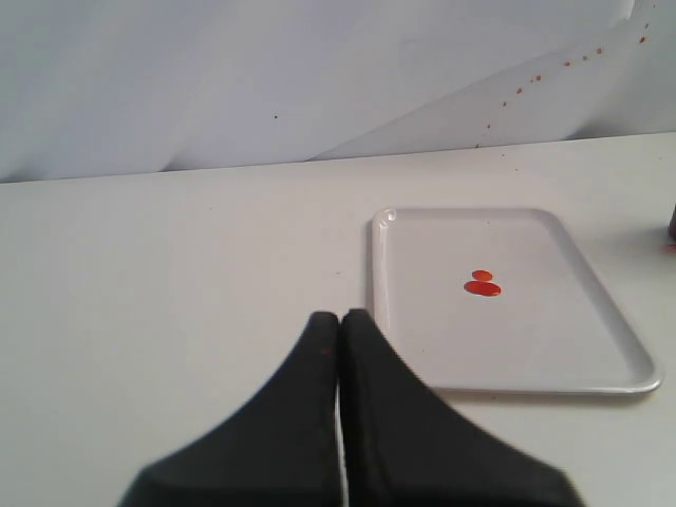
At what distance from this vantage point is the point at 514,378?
36.4 centimetres

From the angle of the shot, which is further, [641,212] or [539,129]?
[539,129]

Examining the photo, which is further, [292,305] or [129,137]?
[129,137]

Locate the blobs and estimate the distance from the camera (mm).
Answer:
[483, 288], 451 mm

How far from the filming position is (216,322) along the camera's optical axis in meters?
0.428

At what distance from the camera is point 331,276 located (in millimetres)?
478

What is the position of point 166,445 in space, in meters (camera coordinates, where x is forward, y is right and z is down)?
(0.329, -0.106, 0.135)

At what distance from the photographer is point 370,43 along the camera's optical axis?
63.6 centimetres

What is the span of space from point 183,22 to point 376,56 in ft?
0.754

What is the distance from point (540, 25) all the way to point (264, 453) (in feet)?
2.304

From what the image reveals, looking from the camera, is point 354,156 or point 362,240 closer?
point 362,240

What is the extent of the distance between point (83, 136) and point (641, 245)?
0.641 metres

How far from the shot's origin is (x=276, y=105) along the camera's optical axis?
66.3 cm

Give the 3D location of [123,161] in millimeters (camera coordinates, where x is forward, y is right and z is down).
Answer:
(683, -278, -90)

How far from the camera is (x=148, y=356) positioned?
0.398 meters

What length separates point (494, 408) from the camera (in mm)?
343

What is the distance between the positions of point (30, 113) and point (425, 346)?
0.548 meters

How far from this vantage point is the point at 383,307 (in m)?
0.434
